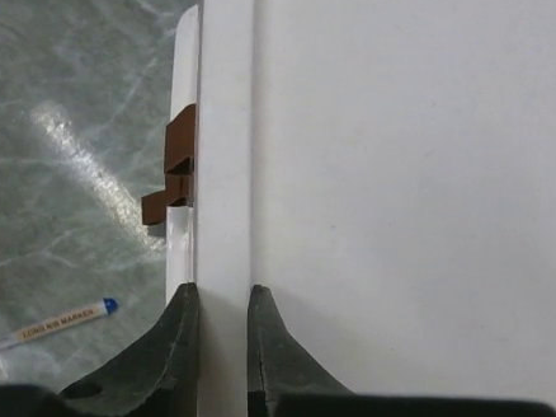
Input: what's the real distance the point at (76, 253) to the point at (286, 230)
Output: 26.6 centimeters
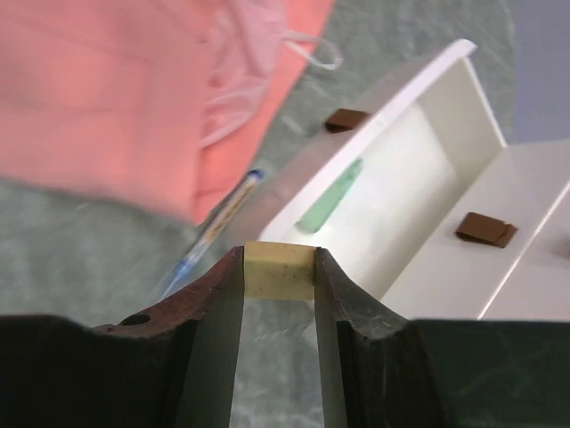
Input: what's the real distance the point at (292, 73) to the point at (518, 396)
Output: 29.7 centimeters
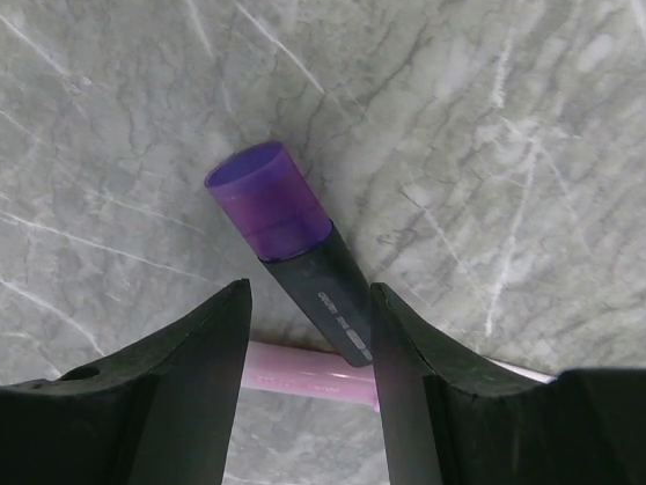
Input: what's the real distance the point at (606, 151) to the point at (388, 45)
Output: 7.7 centimeters
